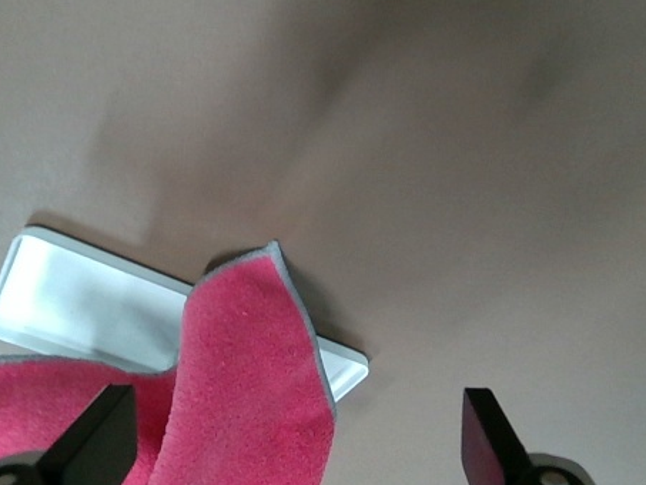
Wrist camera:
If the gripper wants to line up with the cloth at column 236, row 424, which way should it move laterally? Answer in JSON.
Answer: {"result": "left"}
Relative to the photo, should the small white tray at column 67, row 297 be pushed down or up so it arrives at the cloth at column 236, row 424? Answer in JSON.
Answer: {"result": "down"}
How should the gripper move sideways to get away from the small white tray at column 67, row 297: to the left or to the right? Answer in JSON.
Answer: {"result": "right"}
